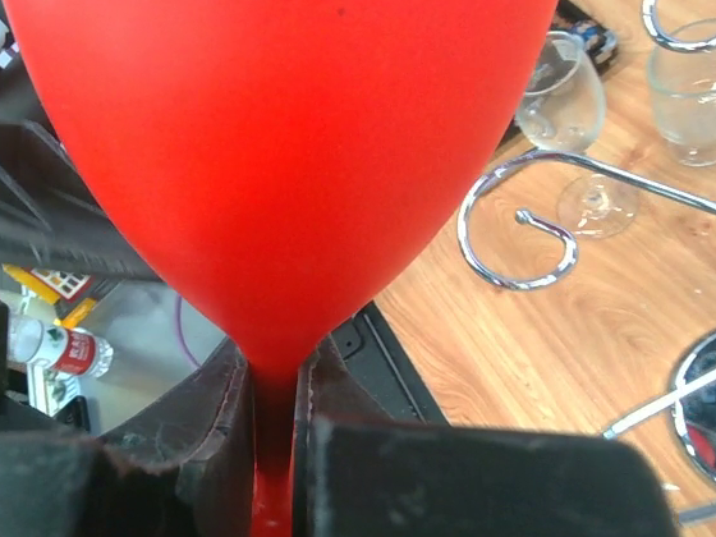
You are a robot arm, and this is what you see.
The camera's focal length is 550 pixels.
### Find the depth of the spot at pixel (537, 292). Measure in millimeters.
543 millimetres

### Is the spot at pixel (637, 207) farther from the camera than the spot at pixel (399, 171)? (Y/N)
Y

### Would you say the spot at pixel (343, 196) or the spot at pixel (677, 310) is farther from the camera?
the spot at pixel (677, 310)

### From this vantage point, how far off is the spot at pixel (385, 12)? Measure in millimeters.
56 millimetres

### Depth of the spot at pixel (134, 78) from the viewer? Measure in millimeters.
58 millimetres

